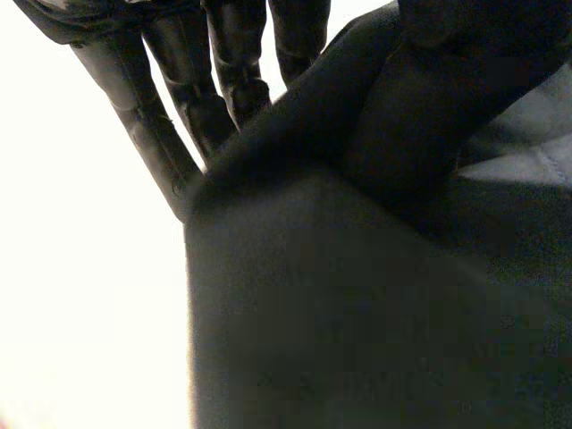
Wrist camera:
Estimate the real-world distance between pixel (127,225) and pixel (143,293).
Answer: Estimated: 0.140 m.
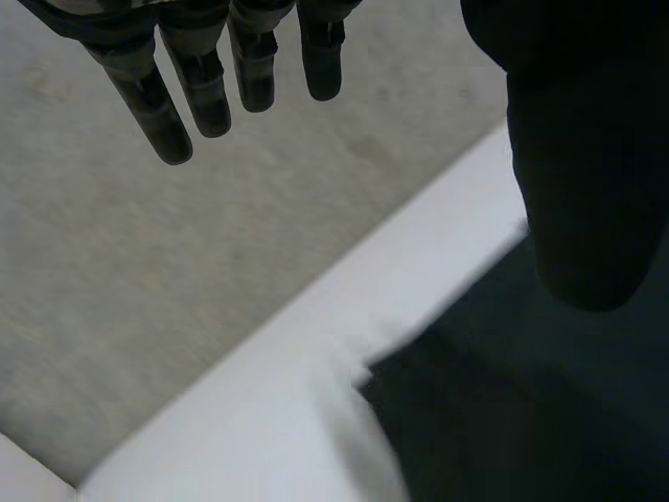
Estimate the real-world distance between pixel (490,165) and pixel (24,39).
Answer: Estimated: 0.574 m.
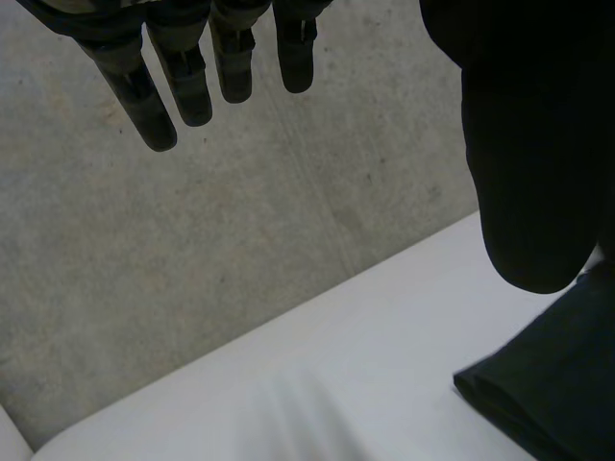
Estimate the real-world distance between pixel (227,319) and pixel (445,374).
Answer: Estimated: 0.385 m.
